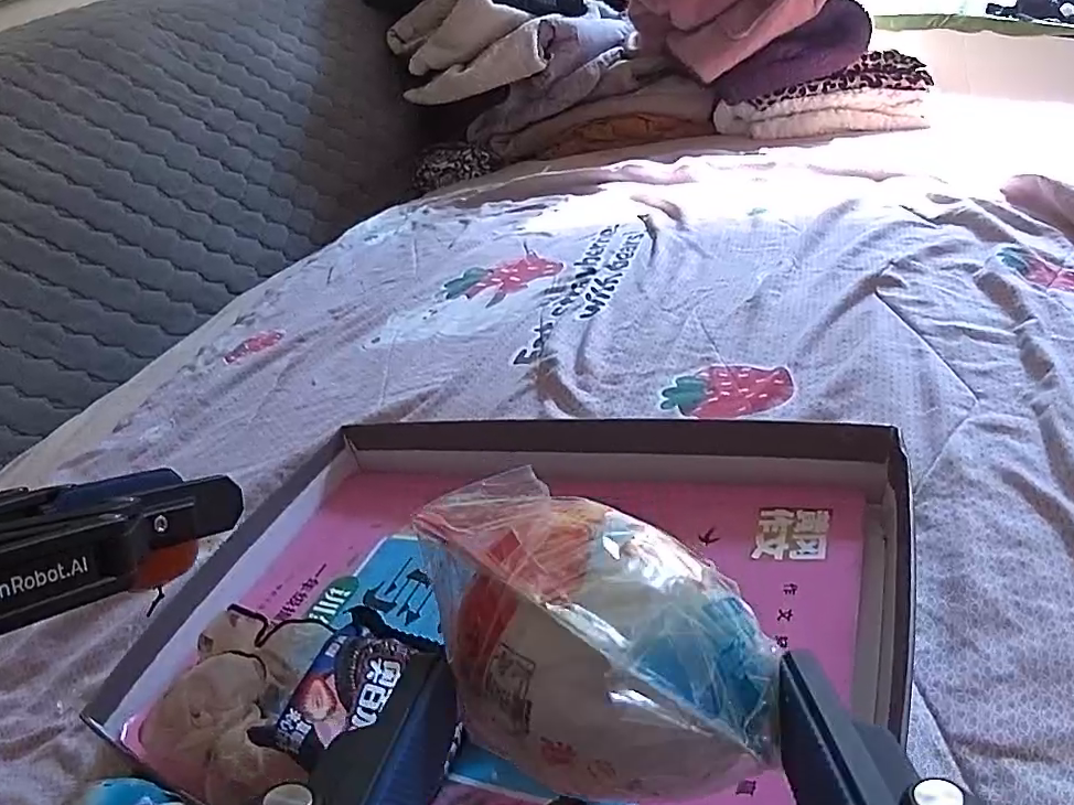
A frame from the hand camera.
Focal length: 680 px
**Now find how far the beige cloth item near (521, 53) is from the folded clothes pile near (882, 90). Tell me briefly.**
That's roughly 633 mm.

